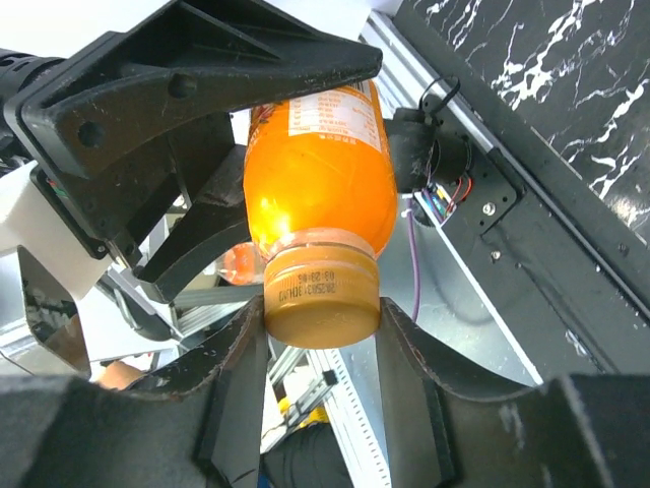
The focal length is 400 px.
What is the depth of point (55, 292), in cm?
14.5
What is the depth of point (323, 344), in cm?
14.0
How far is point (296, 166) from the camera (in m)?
0.136
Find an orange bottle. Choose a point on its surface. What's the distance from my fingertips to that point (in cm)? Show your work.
Where the fingertips would meet: at (324, 300), depth: about 14.9 cm
Orange bottle: at (319, 180), depth: about 13.4 cm
Forward = object depth - fingertip depth = 13.4 - 14.9 = -1.5 cm
Right of the fingertips: about -0.1 cm
Down from the fingertips: about -4.2 cm
Total distance = sqrt(forward^2 + right^2 + down^2) = sqrt((-1.5)^2 + (-0.1)^2 + (-4.2)^2) = 4.5 cm
